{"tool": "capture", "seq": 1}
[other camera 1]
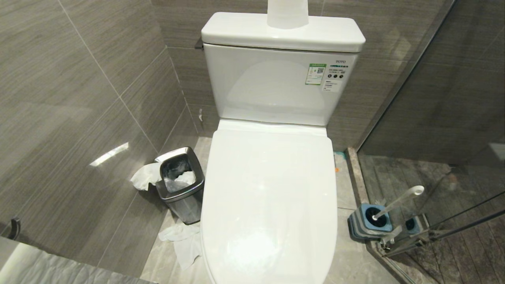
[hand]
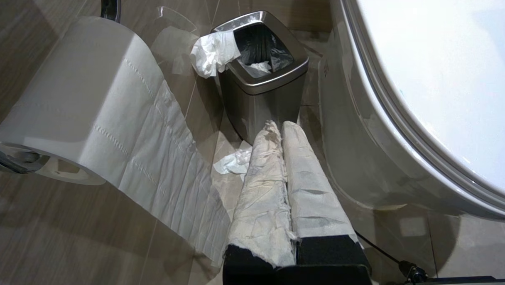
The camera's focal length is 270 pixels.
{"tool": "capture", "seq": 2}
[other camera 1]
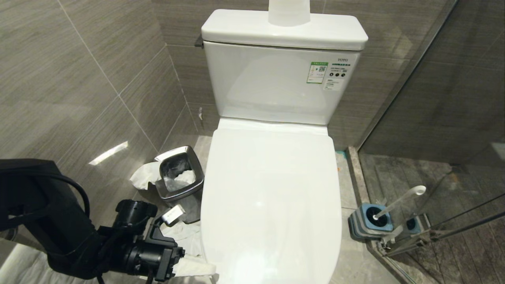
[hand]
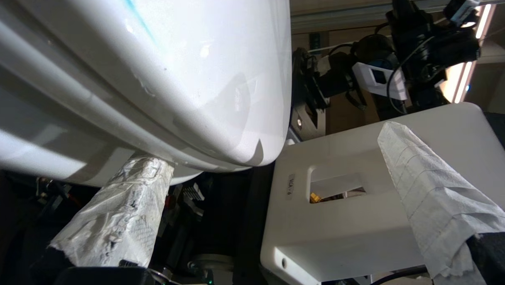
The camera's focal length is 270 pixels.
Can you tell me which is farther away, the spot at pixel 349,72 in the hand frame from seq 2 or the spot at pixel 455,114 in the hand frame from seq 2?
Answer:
Between the spot at pixel 349,72 in the hand frame from seq 2 and the spot at pixel 455,114 in the hand frame from seq 2, the more distant from the lens is the spot at pixel 349,72 in the hand frame from seq 2.
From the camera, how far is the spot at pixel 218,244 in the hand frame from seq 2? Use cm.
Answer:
The distance from the camera to the spot at pixel 218,244 in the hand frame from seq 2 is 36.8 centimetres.
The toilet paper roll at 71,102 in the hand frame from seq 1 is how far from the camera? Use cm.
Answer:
The distance between the lens and the toilet paper roll at 71,102 in the hand frame from seq 1 is 15.7 centimetres.
